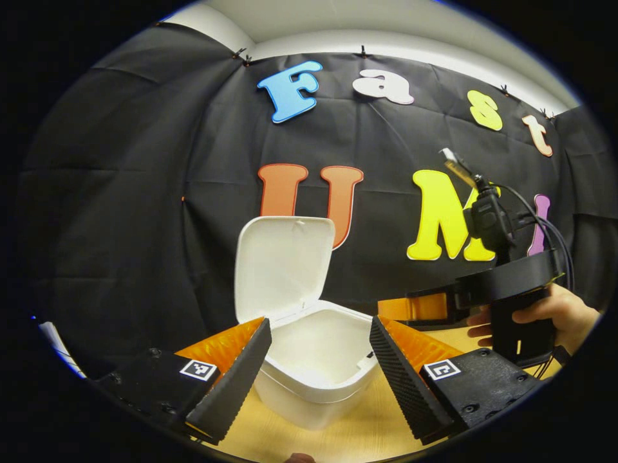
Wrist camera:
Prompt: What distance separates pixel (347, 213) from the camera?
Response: Around 57.6cm

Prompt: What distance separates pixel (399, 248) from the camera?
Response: Around 55.1cm

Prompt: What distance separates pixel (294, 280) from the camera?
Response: Around 32.5cm

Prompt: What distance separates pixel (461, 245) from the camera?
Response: Around 50.4cm

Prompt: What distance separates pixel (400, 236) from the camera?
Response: Around 54.8cm

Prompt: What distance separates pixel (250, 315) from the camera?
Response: Around 26.2cm

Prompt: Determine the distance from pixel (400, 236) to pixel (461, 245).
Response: Around 21.1cm

